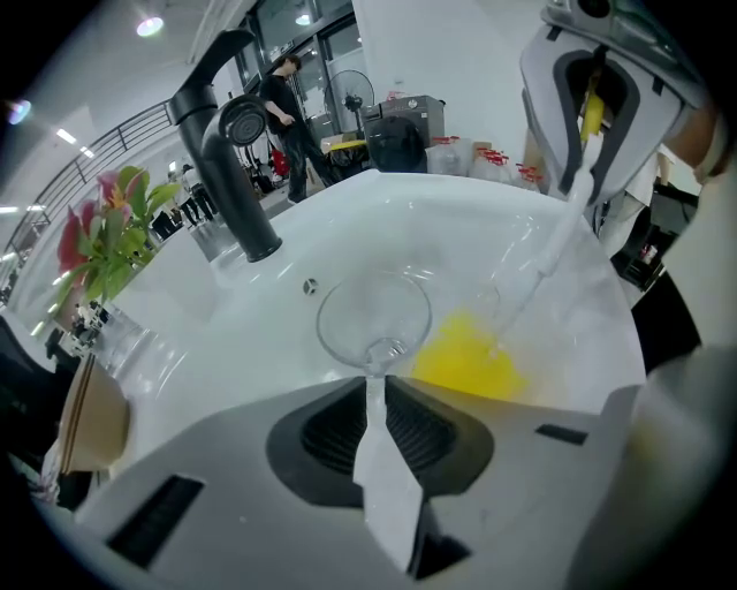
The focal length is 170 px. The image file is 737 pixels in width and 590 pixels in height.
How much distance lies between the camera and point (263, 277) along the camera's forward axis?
0.506ft

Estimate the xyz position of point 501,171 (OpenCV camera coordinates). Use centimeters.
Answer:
(84.3, -79.2, 82.5)

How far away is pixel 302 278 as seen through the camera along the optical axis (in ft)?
0.540

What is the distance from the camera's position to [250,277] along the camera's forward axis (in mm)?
153

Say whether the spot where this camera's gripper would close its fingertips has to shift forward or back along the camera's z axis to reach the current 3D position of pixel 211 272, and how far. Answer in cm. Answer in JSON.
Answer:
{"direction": "forward", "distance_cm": 5.0}

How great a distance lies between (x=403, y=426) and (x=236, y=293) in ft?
0.571

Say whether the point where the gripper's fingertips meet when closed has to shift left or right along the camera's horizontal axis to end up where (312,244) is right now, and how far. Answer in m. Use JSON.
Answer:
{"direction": "left", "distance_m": 0.073}

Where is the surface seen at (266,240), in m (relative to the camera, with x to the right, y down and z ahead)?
(-0.109, -0.056, 0.161)

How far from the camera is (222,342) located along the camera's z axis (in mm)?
114

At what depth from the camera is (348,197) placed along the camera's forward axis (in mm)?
249

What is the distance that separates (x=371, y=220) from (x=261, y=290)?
150 millimetres

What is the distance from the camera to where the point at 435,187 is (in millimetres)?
242

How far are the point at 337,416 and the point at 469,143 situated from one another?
5.595ft

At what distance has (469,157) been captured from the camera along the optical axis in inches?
41.48

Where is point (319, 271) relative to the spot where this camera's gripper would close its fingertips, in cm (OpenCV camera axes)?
(-6.1, -7.6, 6.3)

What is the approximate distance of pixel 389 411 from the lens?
0.098 metres

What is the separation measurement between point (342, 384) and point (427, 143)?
1.647 meters

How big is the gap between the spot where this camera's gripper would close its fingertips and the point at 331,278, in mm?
104

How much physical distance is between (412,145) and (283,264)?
1615 mm

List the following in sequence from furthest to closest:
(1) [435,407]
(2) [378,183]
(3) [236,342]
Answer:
1. (2) [378,183]
2. (3) [236,342]
3. (1) [435,407]

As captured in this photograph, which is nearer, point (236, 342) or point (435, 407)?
point (435, 407)

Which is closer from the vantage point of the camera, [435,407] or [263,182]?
[435,407]

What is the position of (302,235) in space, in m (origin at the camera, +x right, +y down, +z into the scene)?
(-0.081, -0.068, 0.192)

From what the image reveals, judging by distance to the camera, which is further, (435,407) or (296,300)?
(296,300)

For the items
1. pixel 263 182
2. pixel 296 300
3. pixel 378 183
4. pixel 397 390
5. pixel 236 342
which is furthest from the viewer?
pixel 263 182

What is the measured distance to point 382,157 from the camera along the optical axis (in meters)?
1.357
